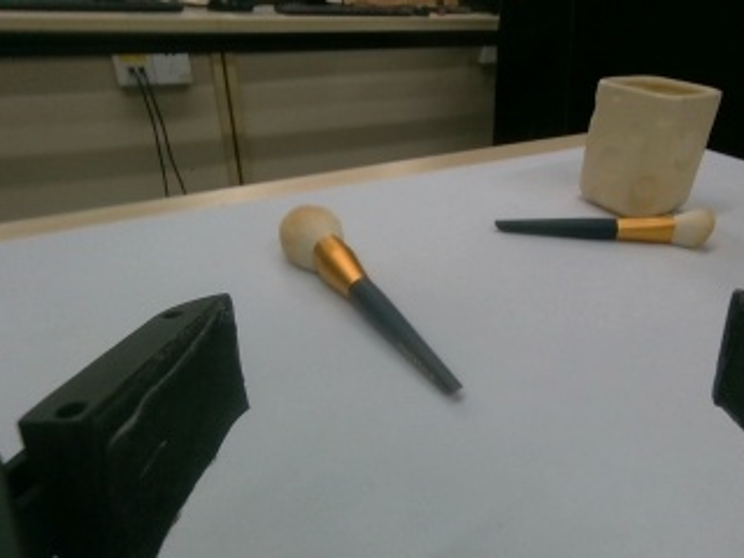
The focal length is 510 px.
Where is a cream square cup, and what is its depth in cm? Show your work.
Pixel: (654, 110)
Edges: (589, 135), (701, 158)
Span in pixels = √((701 - 589)² + (158 - 135)²) = 114 px
True span ≈ 9.6 cm
Distance from the camera = focal length · true span / span in pixels = 510 · 9.6 / 114 = 42.9 cm
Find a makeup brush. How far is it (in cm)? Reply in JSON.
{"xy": [317, 249], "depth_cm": 32.8}
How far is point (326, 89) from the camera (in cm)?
155.0
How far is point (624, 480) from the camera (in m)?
0.213
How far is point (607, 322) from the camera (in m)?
0.314
